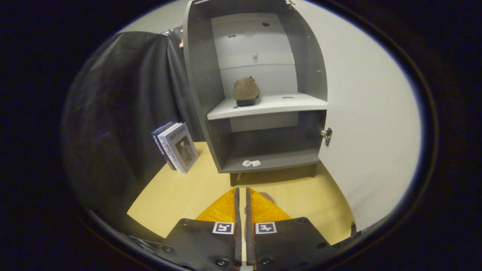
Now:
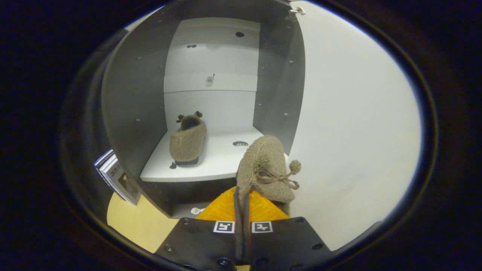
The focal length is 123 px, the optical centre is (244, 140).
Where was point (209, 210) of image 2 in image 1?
on the gripper
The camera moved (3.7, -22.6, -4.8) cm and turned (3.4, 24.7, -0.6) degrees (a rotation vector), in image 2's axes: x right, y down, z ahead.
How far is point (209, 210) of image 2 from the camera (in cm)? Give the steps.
Same point in image 1: it moves with the camera, so can't triangulate
Depth by eye ~ 8.8 cm
